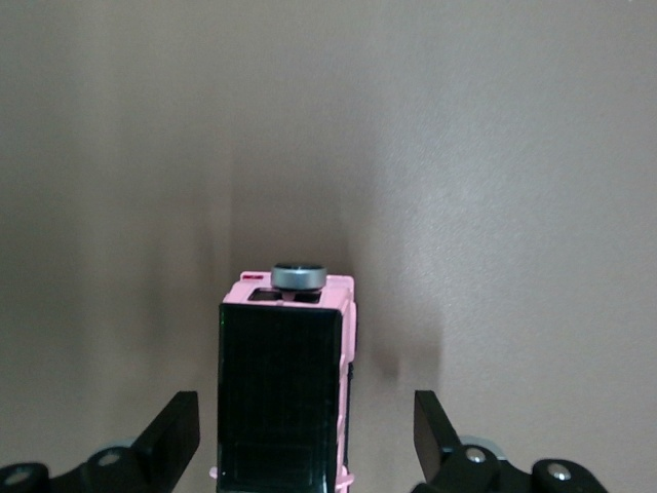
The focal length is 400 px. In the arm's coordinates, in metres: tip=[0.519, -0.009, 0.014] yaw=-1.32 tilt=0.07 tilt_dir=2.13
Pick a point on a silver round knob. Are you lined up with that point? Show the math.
Silver round knob: at (298, 275)
Spot straight below the gripper: (306, 401)
Error right in the picture ≈ 0.001 m
Error up in the picture ≈ 0.057 m
Picture right, in the arm's axes = (cos(yaw), sin(yaw)) = (cos(-1.32), sin(-1.32)) = (0.248, -0.969)
Picture up, in the arm's axes = (-sin(yaw), cos(yaw)) = (0.969, 0.248)
Move = error right × picture right + error up × picture up = 0.001 × (0.248, -0.969) + 0.057 × (0.969, 0.248) = (0.055, 0.013) m
Goal = tip + move = (0.519, -0.009) + (0.055, 0.013) = (0.574, 0.004) m
Distance to move = √(0.055² + 0.013²) = 0.057 m
Lined up (within 0.02 m)? 0.057 ≥ 0.02, so no
